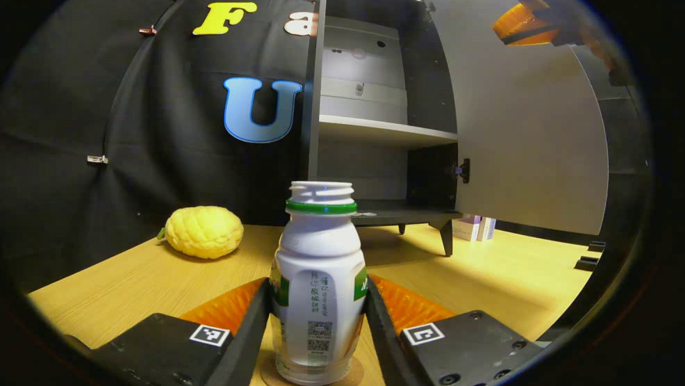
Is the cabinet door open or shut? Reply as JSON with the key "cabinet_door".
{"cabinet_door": "open"}
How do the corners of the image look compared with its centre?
Much darker, nearly black
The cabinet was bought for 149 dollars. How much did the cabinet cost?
The cabinet cost 149 dollars.
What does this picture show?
A gripper holds a white bottle with a green ring at its neck above a wooden surface, with a yellow fruit-like object, a cabinet and a black backdrop with colourful letters behind it.
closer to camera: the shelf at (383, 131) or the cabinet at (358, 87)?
the shelf
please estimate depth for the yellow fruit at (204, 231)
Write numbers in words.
forty centimetres
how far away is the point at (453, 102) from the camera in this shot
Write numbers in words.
forty-nine centimetres
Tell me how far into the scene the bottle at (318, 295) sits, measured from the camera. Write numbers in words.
ten centimetres
